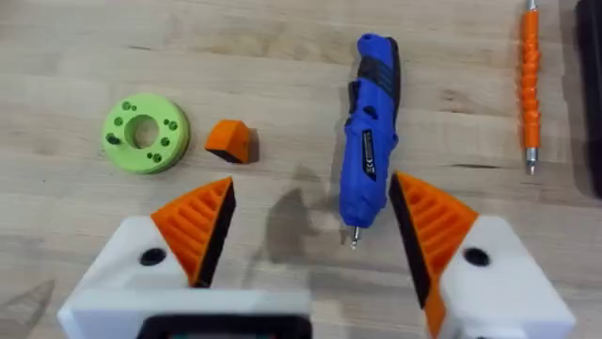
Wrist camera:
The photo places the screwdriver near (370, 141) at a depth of 13.4 inches.
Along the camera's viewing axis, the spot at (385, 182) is 13.6 inches out.
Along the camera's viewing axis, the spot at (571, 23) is 15.8 inches out.
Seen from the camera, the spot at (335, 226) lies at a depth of 14.7 inches.
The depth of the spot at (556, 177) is 14.8 inches.
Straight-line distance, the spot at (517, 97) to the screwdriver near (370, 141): 7.5 inches.
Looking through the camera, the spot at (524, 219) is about 14.6 inches away.
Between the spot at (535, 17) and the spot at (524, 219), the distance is 9.0 inches.
